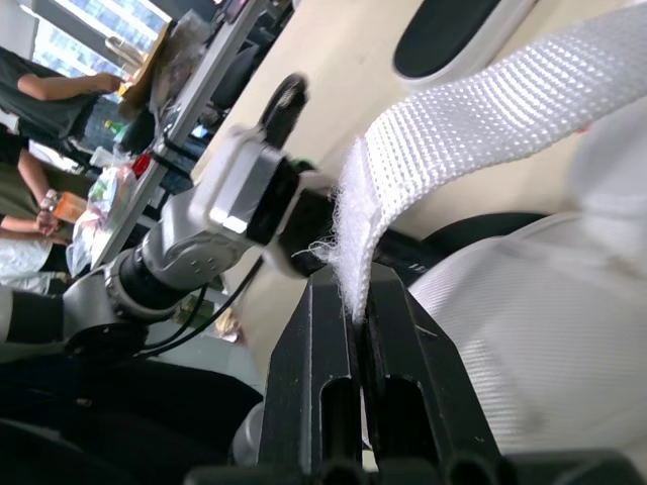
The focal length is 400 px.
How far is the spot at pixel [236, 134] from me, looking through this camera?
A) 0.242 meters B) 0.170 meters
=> B
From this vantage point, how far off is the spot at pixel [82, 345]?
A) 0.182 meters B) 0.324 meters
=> B
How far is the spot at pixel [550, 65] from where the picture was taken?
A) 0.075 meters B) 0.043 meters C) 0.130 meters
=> A
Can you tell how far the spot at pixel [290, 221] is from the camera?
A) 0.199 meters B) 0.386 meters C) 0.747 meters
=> A
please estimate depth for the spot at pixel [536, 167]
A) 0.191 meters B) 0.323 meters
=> A
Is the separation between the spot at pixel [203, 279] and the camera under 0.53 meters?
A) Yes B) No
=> A
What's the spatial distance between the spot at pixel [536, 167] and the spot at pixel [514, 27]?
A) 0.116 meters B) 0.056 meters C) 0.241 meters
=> A
